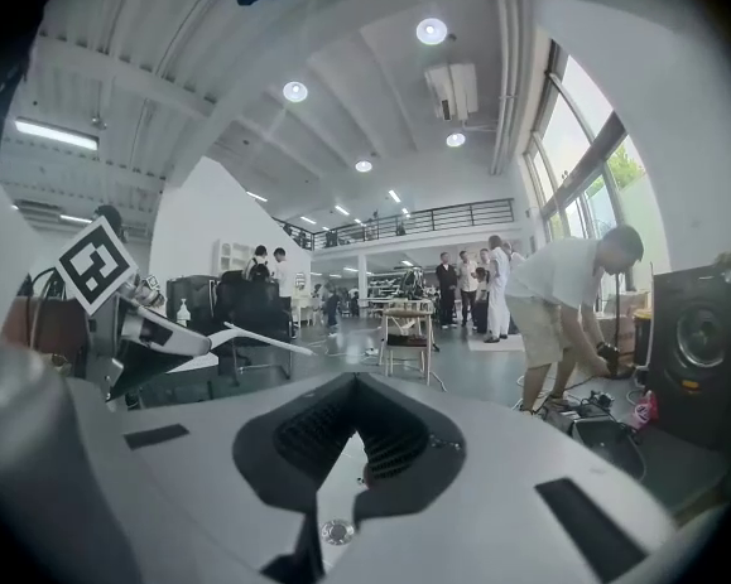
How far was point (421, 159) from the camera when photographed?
5.399m

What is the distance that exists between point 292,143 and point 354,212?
320.7 centimetres

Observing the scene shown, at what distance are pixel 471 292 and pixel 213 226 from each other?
5544mm

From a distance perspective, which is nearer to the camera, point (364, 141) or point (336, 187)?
point (364, 141)

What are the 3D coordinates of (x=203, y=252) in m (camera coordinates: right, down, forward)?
(-3.083, -0.709, 2.929)

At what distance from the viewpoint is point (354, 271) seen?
6.586 metres

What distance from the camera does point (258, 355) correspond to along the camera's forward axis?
2321 mm

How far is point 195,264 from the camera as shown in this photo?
109.10 inches

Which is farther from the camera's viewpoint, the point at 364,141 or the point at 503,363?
the point at 364,141

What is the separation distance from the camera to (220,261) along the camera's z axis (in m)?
3.111

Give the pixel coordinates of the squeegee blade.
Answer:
[268, 338]

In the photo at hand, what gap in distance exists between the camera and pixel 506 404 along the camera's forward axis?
42.78 inches

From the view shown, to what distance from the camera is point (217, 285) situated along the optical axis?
214.3 centimetres

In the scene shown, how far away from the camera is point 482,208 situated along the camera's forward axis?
4.821 m

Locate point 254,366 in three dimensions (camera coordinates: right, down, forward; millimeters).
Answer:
(-1239, 851, 1899)

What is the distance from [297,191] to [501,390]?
8800mm

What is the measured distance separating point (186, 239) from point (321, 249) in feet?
14.964

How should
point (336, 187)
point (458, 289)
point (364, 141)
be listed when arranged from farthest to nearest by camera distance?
1. point (336, 187)
2. point (364, 141)
3. point (458, 289)
